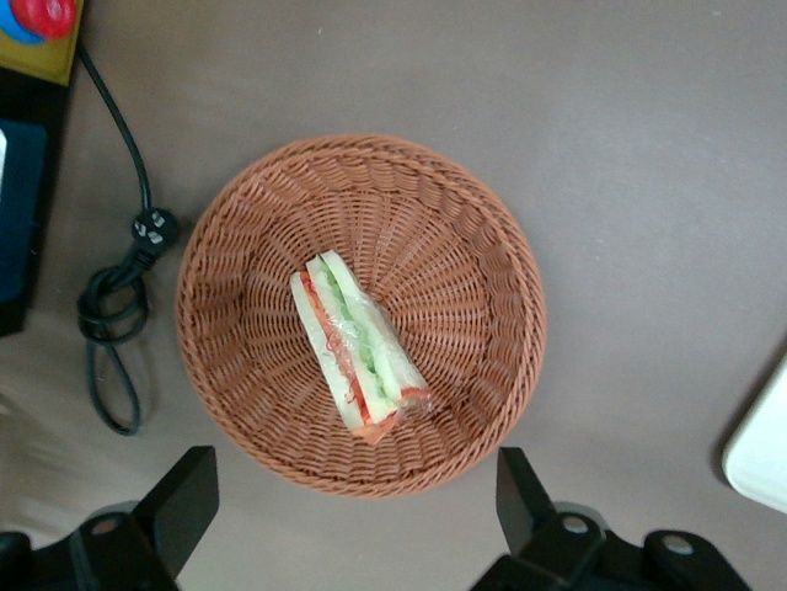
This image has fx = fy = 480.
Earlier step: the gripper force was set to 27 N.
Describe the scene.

A round, reddish-brown woven basket sits on a grey surface with a wrapped sandwich inside it. A black cable with a plug lies to the left, and a white object is partly visible at the right edge. Two black gripper fingers reach in from the bottom.

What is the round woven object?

A wicker basket

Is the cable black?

Yes, the cable is black.

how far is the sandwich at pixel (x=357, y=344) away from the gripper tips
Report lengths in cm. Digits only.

17.3

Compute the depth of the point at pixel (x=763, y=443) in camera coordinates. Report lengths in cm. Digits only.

41.4

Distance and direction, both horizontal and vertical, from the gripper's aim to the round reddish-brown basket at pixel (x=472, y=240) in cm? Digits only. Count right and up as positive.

(7.4, 6.4)

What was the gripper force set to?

27 N

